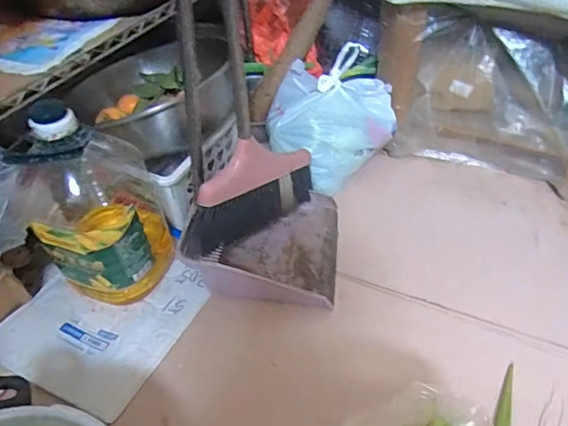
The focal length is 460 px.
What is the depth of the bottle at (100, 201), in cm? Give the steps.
Edges: (29, 109), (158, 283)
Physical span ≈ 32.0 cm
Span in pixels = √((158 − 29)² + (283 − 109)²) = 217 px
Distance from the camera = focal length × physical span ÷ span in pixels = 460 × 32.0 ÷ 217 = 67.8 cm
